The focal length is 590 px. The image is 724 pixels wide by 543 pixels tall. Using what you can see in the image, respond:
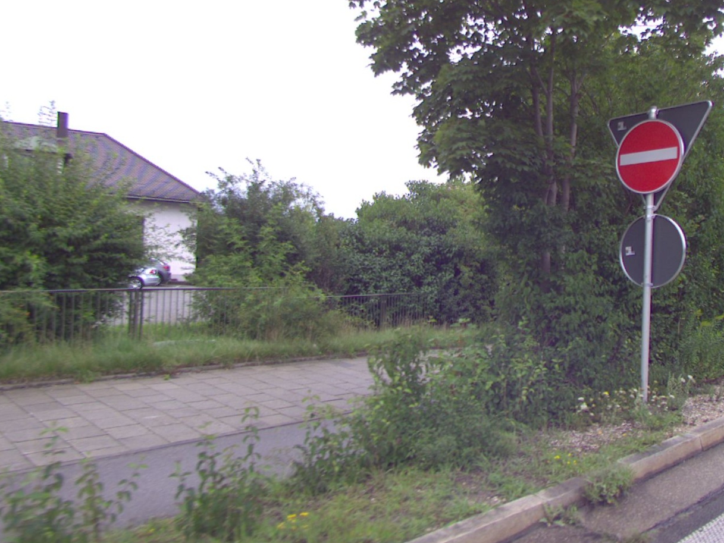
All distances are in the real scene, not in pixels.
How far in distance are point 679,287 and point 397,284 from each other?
812 centimetres

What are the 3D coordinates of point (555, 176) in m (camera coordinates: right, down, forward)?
(2.28, -1.08, 6.73)

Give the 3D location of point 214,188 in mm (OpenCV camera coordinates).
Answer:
(-3160, -1732, 13316)

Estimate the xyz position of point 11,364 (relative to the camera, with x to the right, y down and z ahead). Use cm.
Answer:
(-404, 104, 751)

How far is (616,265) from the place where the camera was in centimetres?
680

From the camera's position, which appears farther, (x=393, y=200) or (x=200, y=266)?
(x=393, y=200)

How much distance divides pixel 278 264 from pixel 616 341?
22.5 ft

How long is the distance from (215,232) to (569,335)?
28.5ft

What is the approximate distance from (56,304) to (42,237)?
959mm

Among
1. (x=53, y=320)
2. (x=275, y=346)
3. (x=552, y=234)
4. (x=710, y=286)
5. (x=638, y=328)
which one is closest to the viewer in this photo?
(x=552, y=234)

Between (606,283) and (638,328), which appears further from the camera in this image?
(638,328)

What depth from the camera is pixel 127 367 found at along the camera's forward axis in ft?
27.3

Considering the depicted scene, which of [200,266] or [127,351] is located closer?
[127,351]

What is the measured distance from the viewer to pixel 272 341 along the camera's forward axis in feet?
33.8

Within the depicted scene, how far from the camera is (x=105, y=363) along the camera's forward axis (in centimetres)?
817

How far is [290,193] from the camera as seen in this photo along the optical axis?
42.4 ft

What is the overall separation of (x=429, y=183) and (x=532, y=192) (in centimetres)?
1184

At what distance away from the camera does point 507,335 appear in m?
6.64

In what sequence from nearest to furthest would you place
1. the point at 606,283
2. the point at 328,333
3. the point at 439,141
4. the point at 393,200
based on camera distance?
the point at 439,141, the point at 606,283, the point at 328,333, the point at 393,200

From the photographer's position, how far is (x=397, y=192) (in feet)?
55.6

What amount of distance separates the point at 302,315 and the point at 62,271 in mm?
3808

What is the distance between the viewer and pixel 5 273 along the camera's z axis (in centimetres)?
868

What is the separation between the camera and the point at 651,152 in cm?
578
